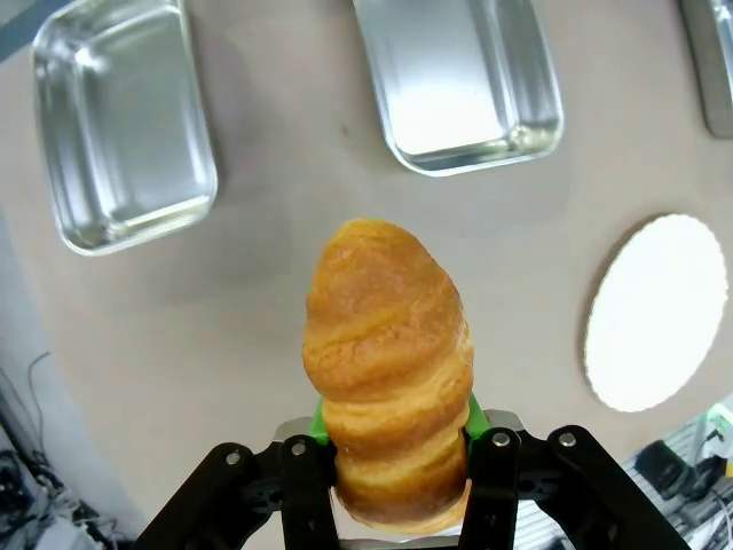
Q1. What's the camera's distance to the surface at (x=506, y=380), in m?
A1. 0.368 meters

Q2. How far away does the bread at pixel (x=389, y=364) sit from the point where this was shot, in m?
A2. 0.097 meters

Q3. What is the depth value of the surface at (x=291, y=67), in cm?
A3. 27.6 centimeters

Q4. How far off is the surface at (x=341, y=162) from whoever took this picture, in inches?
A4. 11.8 inches

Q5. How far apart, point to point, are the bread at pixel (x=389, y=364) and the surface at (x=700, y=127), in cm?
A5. 45.8 centimeters

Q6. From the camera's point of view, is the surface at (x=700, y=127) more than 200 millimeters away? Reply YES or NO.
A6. YES

